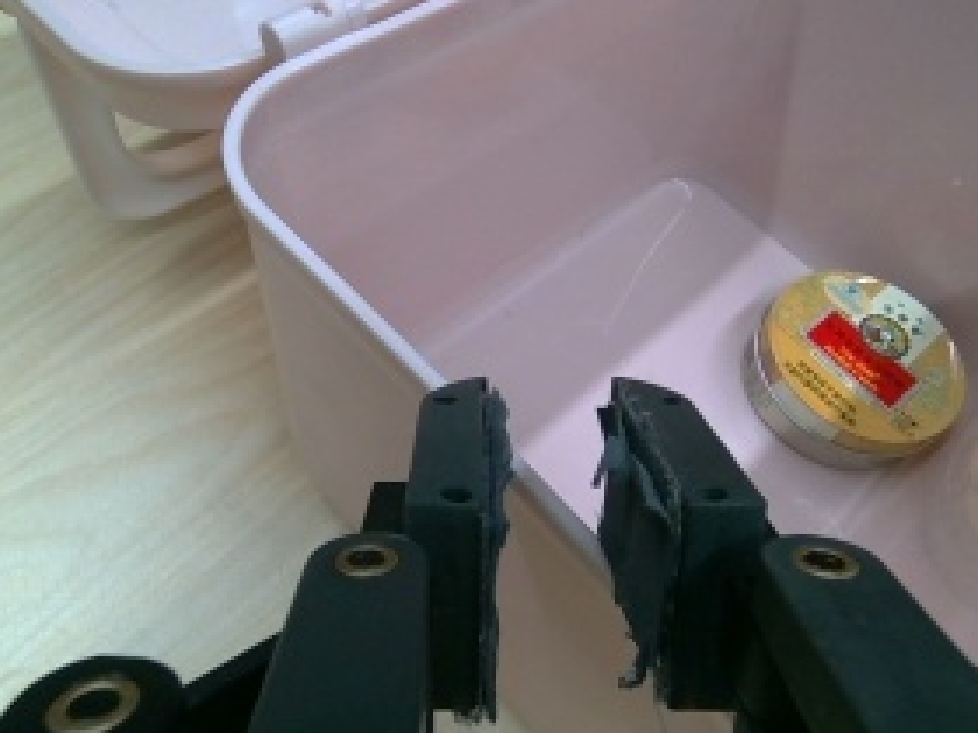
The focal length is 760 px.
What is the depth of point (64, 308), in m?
0.252
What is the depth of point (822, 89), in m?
0.259
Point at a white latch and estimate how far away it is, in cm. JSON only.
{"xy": [309, 29], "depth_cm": 15.4}
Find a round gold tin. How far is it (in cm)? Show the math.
Location: (854, 368)
Opposite edges: (765, 314), (942, 432)
Size in the image = √((942 − 765)² + (432 − 314)²) = 213 px
Physical size ≈ 6.8 cm
Depth = focal length × physical size ÷ size in the image = 760 × 6.8 ÷ 213 = 24.3 cm
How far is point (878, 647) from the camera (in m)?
0.059
